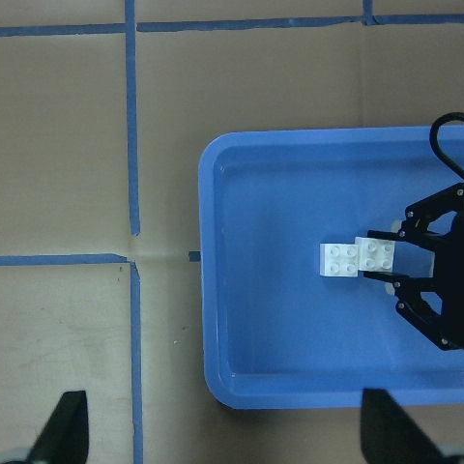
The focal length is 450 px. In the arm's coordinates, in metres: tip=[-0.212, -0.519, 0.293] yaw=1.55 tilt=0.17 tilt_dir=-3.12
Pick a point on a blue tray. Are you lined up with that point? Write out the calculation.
Blue tray: at (266, 320)
Where the gripper would land: (210, 310)
Offset right in the image: about 0.057 m
Offset up in the image: about -0.015 m
Image right, in the arm's axes = (cos(yaw), sin(yaw)) = (cos(1.55), sin(1.55)) = (0.021, 1.000)
Image up, in the arm's axes = (-sin(yaw), cos(yaw)) = (-1.000, 0.021)
Move = offset right * image right + offset up * image up = 0.057 * (0.021, 1.000) + (-0.015) * (-1.000, 0.021) = (0.016, 0.057) m
Target = tip + move = (-0.212, -0.519) + (0.016, 0.057) = (-0.196, -0.462) m
Distance to move = sqrt(0.016^2 + 0.057^2) = 0.059 m
Lined up (within 0.02 m)? 0.059 >= 0.02, so no
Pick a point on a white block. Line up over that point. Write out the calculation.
White block: at (376, 253)
Where the gripper would land: (210, 310)
Offset right in the image: about 0.164 m
Offset up in the image: about 0.050 m
Image right, in the arm's axes = (cos(yaw), sin(yaw)) = (cos(1.55), sin(1.55)) = (0.021, 1.000)
Image up, in the arm's axes = (-sin(yaw), cos(yaw)) = (-1.000, 0.021)
Move = offset right * image right + offset up * image up = 0.164 * (0.021, 1.000) + 0.050 * (-1.000, 0.021) = (-0.047, 0.165) m
Target = tip + move = (-0.212, -0.519) + (-0.047, 0.165) = (-0.259, -0.354) m
Distance to move = sqrt((-0.047)^2 + 0.165^2) = 0.172 m
Already lined up (within 0.02 m)? 0.172 >= 0.02, so no
